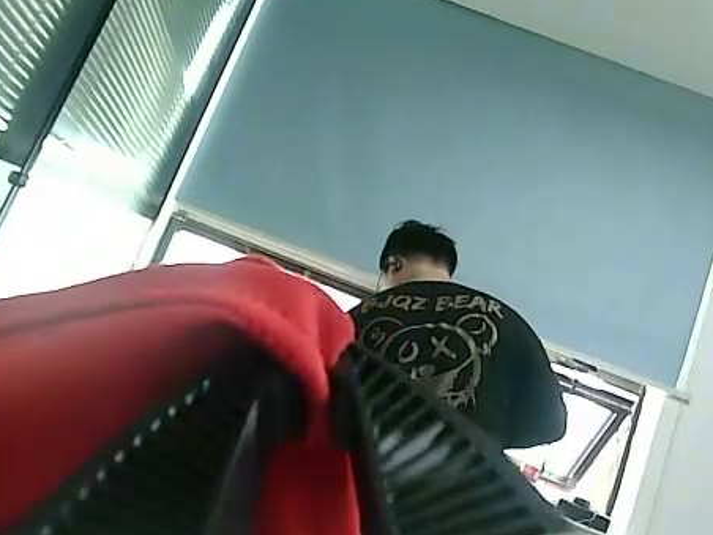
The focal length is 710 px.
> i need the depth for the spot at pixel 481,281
around 97.3in
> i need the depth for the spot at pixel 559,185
around 99.4in
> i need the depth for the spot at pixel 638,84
around 102.0in
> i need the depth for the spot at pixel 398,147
around 98.8in
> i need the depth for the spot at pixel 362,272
around 96.2in
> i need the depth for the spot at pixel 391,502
around 3.6in
